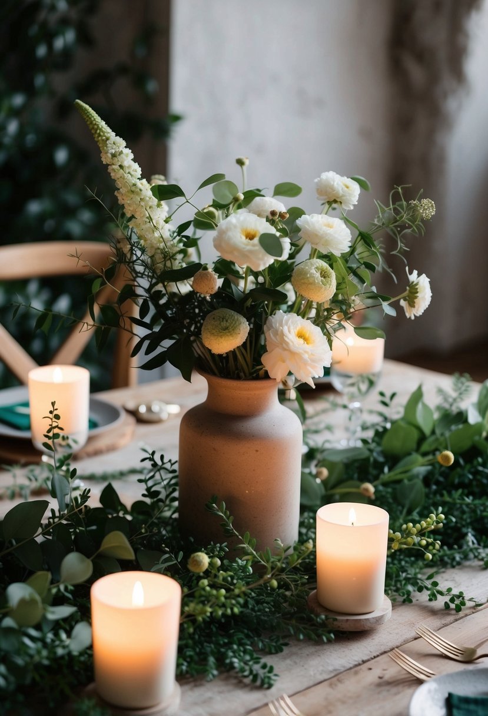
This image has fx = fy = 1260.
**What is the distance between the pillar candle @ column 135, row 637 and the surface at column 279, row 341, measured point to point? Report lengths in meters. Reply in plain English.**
The distance from the pillar candle @ column 135, row 637 to the surface at column 279, row 341 is 0.33 m.

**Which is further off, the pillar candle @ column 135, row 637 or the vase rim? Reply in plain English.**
Of the pillar candle @ column 135, row 637 and the vase rim, the more remote from the camera is the vase rim.

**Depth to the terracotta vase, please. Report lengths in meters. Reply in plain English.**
From the viewpoint of this photo, the terracotta vase is 1.32 m away.

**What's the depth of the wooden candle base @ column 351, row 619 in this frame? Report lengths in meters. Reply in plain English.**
Along the camera's viewing axis, the wooden candle base @ column 351, row 619 is 1.25 m out.

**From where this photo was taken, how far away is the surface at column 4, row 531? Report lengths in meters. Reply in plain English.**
From where the picture was taken, the surface at column 4, row 531 is about 1.25 m away.

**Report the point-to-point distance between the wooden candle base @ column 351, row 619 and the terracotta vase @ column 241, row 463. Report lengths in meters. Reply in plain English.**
The distance separating the wooden candle base @ column 351, row 619 and the terracotta vase @ column 241, row 463 is roughly 0.20 m.

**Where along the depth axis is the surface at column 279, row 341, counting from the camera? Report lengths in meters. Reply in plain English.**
Seen from the camera, the surface at column 279, row 341 lies at a depth of 1.24 m.

